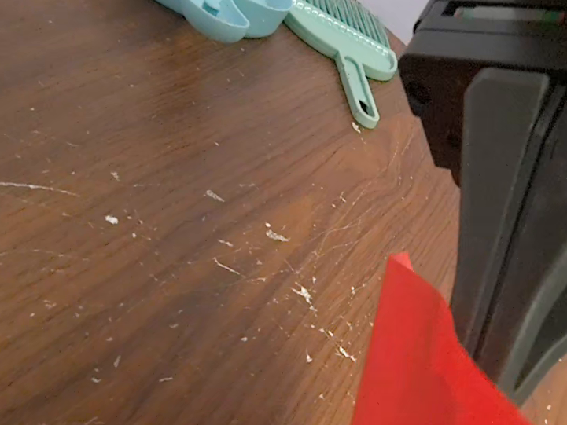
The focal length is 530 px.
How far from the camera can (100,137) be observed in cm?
28.9

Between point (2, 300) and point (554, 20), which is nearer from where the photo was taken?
point (554, 20)

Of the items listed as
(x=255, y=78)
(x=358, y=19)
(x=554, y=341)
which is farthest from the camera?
(x=358, y=19)

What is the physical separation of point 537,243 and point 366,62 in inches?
15.66

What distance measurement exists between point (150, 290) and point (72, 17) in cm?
17.4

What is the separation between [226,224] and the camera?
11.13 inches

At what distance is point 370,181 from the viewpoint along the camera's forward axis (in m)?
0.375

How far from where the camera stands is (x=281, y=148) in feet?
1.159

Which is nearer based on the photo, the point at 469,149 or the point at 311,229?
the point at 469,149

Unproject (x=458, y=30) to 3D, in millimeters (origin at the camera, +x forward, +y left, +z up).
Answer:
(151, -48, 45)

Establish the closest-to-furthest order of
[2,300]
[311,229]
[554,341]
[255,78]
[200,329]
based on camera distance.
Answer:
[554,341] < [2,300] < [200,329] < [311,229] < [255,78]

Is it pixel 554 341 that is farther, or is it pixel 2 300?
pixel 2 300

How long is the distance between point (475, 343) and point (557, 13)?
8.4 cm

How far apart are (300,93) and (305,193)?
0.342ft

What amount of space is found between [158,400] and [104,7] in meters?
0.243

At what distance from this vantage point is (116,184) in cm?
27.2

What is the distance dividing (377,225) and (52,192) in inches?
7.07

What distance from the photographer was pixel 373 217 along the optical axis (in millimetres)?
347

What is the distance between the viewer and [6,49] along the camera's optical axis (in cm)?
30.5

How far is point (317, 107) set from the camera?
411mm

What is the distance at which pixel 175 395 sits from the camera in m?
0.205

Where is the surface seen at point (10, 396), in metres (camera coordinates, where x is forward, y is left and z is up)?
(0.184, 0.086, -0.057)

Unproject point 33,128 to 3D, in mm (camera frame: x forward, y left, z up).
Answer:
(275, 105, 29)
